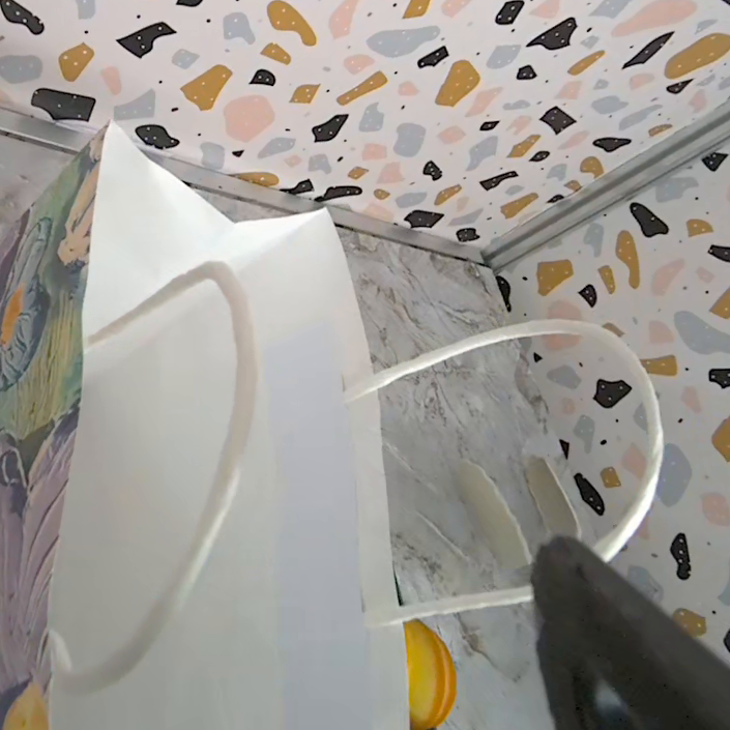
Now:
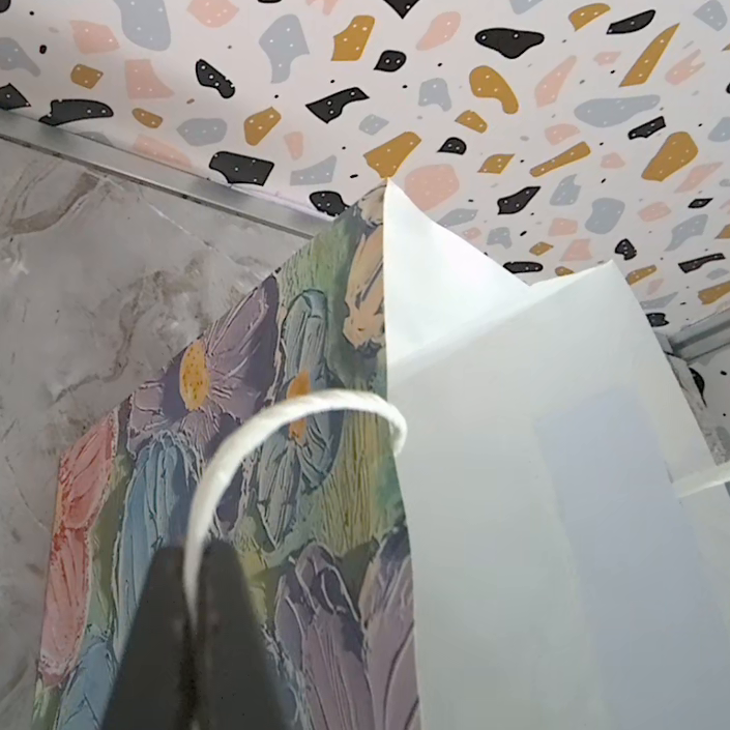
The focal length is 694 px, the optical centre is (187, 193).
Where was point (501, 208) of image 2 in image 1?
[316, 136]
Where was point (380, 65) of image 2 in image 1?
[181, 0]
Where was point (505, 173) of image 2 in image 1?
[315, 102]
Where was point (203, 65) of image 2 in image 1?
[7, 1]
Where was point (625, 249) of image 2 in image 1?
[432, 170]
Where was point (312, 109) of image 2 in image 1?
[123, 44]
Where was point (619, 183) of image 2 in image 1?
[417, 109]
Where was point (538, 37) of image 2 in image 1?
out of view
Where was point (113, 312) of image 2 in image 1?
out of view
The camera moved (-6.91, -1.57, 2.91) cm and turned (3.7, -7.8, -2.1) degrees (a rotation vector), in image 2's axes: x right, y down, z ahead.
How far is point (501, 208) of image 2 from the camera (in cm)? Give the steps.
Same point in image 1: (316, 136)
Lens distortion: small
With the camera's turn undone = (316, 136) rotated by (-3.7, 7.8, 2.1) degrees = (418, 186)
Disparity in x = 418 − 501 = -83 px
Pixels from centre = 418 − 187 = 231 px
Depth = (focal length × move right − pixels from centre × move ahead) / disparity = (694 × (-6.91) − 231 × 2.91) / (-83) = (-4795.54 − 672.21) / (-83) = -5467.75 / (-83) = 65.9 cm
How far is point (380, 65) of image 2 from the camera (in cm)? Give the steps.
Same point in image 1: (181, 0)
Lens distortion: small, but non-square pixels can throw off triangulation
Depth ≈ 51.7 cm
